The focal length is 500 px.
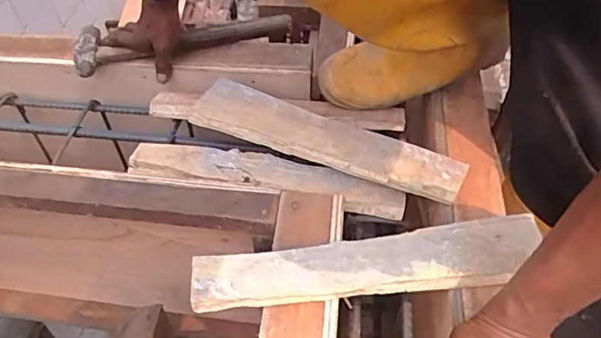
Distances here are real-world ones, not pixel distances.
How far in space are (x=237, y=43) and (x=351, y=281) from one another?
0.402 metres

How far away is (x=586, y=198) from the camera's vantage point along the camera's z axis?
382 millimetres

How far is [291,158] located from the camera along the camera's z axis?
645 millimetres

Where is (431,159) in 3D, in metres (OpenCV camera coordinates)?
(0.146, -0.011, 0.580)

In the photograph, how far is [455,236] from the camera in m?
0.520

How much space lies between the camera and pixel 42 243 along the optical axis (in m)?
0.739

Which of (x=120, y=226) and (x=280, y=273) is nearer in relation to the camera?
(x=280, y=273)

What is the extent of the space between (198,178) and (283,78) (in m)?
0.206

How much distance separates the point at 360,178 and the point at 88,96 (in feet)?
1.484

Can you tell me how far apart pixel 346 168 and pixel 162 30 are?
30.4cm

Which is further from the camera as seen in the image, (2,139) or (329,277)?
(2,139)

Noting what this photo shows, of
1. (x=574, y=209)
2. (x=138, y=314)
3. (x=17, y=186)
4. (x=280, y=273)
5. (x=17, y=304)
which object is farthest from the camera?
(x=17, y=304)

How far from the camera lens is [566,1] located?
1.593 feet

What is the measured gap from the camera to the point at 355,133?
0.614 m

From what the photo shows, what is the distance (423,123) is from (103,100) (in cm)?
48.3

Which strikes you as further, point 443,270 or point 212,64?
point 212,64

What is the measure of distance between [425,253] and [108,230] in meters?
0.429

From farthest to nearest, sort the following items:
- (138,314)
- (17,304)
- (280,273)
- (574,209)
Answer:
1. (17,304)
2. (138,314)
3. (280,273)
4. (574,209)

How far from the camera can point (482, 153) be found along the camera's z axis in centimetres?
60.4

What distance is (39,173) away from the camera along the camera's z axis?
587 millimetres

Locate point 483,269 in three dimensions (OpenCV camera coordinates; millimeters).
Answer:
(173, 96, 502)

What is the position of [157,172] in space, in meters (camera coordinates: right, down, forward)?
(-0.181, 0.004, 0.619)

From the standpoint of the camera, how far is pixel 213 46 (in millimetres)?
727
